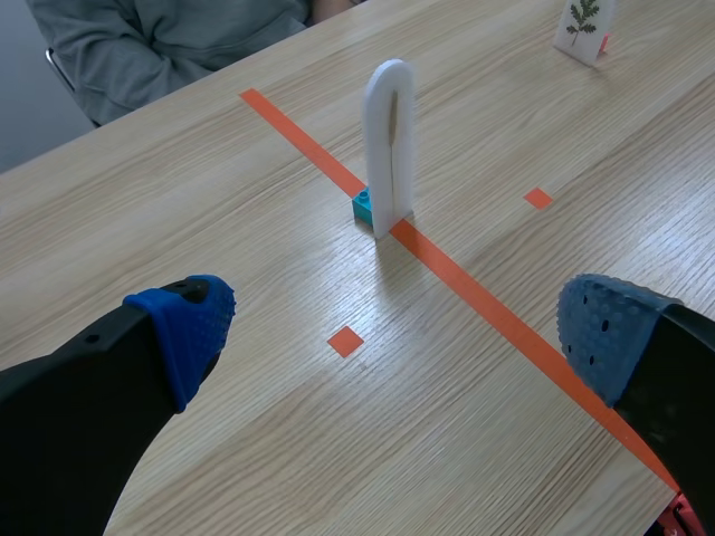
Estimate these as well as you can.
measured distance the surface at (353, 314) to the surface at (158, 310) (cm) ... 26
direct distance the surface at (646, 341)–the surface at (250, 410) (cm) ... 27
depth at the surface at (158, 310) (cm) ... 9
deeper object, the surface at (476, 288) vs the surface at (646, 341) ... surface at (476, 288)
foreground pick, the surface at (369, 489) vs the surface at (638, 315) ... surface at (638, 315)
the surface at (250, 410) range from camera (cm) ... 31
the surface at (353, 314) depth (cm) ... 34
